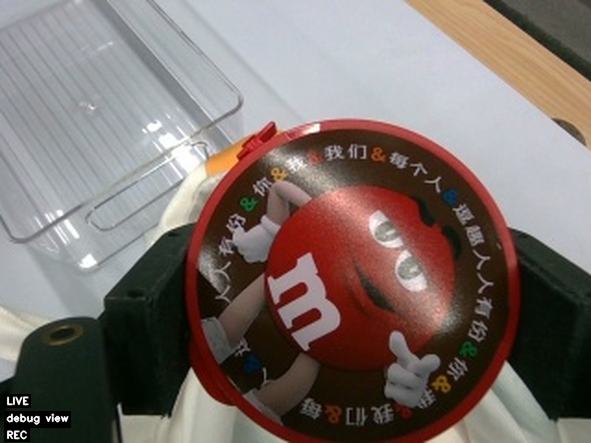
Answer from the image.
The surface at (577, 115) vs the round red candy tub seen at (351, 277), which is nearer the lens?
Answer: The round red candy tub seen at (351, 277)
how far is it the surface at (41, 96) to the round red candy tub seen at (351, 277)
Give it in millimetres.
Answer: 370 millimetres
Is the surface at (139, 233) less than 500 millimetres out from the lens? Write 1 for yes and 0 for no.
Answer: 1
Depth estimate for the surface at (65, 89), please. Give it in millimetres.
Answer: 346 millimetres
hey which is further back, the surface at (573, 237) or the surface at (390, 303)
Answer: The surface at (573, 237)
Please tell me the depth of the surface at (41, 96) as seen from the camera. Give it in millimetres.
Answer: 342 millimetres
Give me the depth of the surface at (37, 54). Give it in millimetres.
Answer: 359 millimetres
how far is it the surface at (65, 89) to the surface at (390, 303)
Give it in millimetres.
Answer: 370 millimetres
